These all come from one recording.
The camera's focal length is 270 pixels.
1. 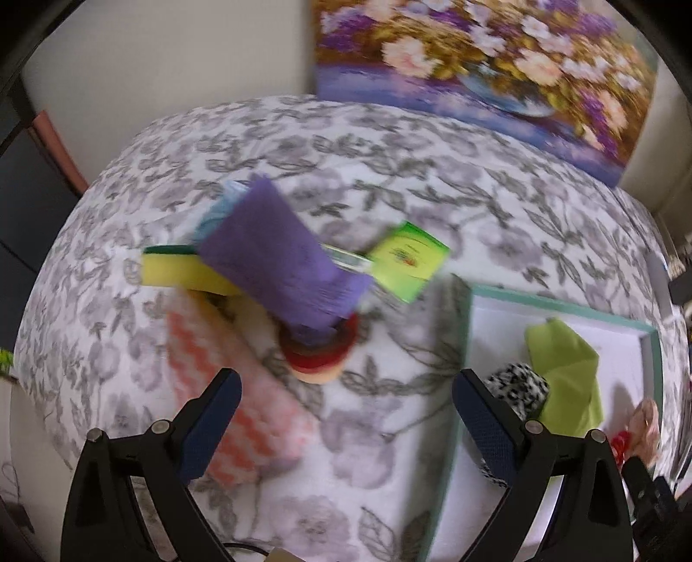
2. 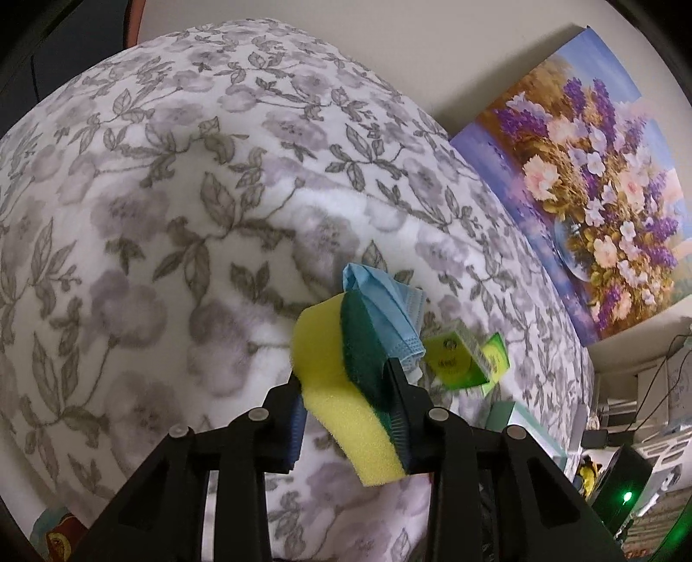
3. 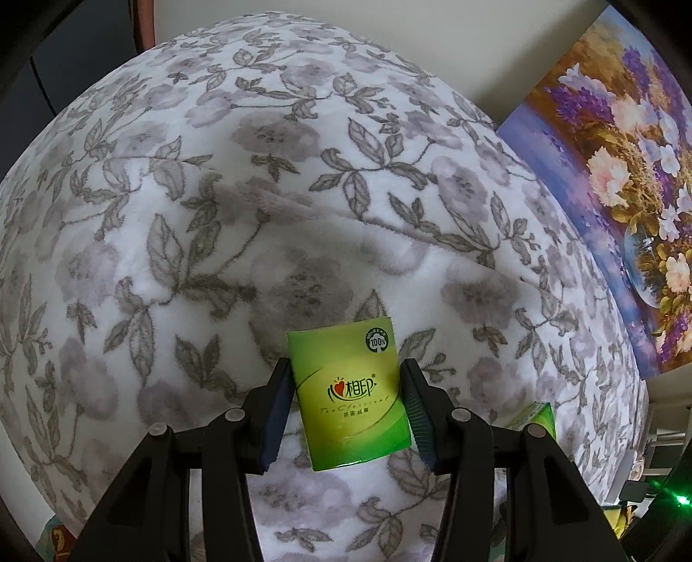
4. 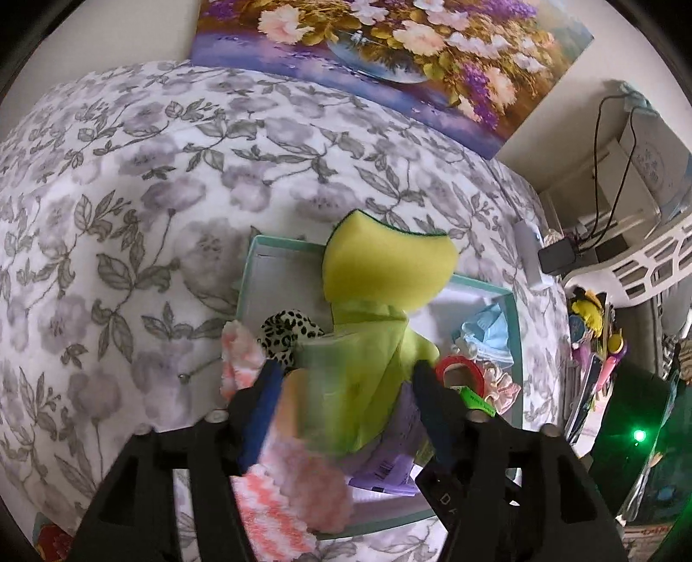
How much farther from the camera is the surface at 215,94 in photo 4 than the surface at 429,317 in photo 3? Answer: 3.4 inches
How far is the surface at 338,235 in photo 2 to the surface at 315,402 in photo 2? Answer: roughly 6.3 inches
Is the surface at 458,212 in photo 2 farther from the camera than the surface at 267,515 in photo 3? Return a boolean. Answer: true
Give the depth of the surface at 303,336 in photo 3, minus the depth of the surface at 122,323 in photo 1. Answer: -4.0 inches
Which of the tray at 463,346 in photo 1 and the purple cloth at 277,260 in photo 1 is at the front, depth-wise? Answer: the purple cloth
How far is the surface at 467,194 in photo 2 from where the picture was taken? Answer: roughly 13.8 inches
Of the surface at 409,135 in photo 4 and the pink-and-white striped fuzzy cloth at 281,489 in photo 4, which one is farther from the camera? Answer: the surface at 409,135 in photo 4
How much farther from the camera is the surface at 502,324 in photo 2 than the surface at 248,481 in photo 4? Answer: 7.2 inches
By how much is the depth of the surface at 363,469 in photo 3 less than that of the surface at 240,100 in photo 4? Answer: 5.1 inches
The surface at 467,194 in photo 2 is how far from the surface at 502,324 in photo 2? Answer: roughly 7.8 inches
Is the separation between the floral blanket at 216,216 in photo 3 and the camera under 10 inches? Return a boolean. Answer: true
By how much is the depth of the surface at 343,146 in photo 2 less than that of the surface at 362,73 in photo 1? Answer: 2.0 inches
